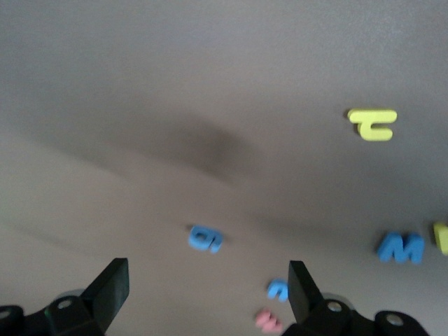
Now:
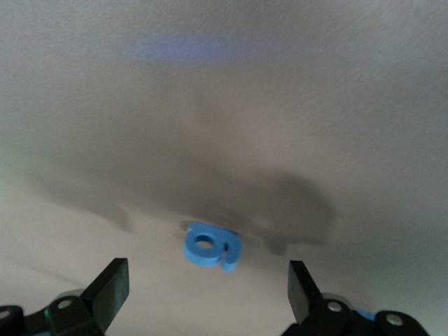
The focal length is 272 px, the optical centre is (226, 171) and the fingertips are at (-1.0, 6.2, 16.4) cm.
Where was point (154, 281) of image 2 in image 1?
[157, 263]
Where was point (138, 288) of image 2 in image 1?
[142, 270]
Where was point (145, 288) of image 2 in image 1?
[148, 269]
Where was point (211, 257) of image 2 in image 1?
[204, 244]
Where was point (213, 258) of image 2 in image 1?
[205, 245]
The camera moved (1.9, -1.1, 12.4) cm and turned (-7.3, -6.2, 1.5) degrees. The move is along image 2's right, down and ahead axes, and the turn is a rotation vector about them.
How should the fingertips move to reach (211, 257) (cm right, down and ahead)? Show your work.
Same point in image 1: (204, 244)
Lens distortion: small
Without the rotation = (204, 244) rotated by (7.3, 6.2, -1.5) degrees = (235, 208)
Shift in y = 208 - 257 = -49 px
Pixels from centre = 208 - 171 = 37 px
Depth = (focal length * move down - pixels from centre * move ahead) / shift = (272 * (-1.1) - 37 * 12.4) / (-49) = (-299.2 - 458.8) / (-49) = -758 / (-49) = 15.5 cm
Right of the camera = (x - centre x) * depth / focal length = (211 - 226) * 15.5 / 272 = -0.9 cm
Down from the camera = (y - centre y) * depth / focal length = (257 - 171) * 15.5 / 272 = 4.9 cm
From the fingertips = (right, down, depth) - fingertips = (-0.9, 4.9, 15.5) - (-1.0, 6.2, 16.4) = (0.1, -1.3, -0.9) cm
If I closed now, would that point be between the fingertips? maybe
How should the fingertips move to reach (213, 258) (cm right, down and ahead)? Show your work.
Same point in image 1: (205, 245)
Lens distortion: small
Without the rotation = (205, 245) rotated by (7.3, 6.2, -1.5) degrees = (236, 209)
Shift in y = 209 - 258 = -49 px
Pixels from centre = 209 - 171 = 38 px
Depth = (focal length * move down - pixels from centre * move ahead) / shift = (272 * (-1.1) - 38 * 12.4) / (-49) = (-299.2 - 471.2) / (-49) = -770.4 / (-49) = 15.7 cm
Right of the camera = (x - centre x) * depth / focal length = (213 - 226) * 15.7 / 272 = -0.8 cm
Down from the camera = (y - centre y) * depth / focal length = (258 - 171) * 15.7 / 272 = 5.0 cm
From the fingertips = (right, down, depth) - fingertips = (-0.8, 5.0, 15.7) - (-1.0, 6.2, 16.4) = (0.2, -1.2, -0.7) cm
If I closed now, would that point be between the fingertips? maybe
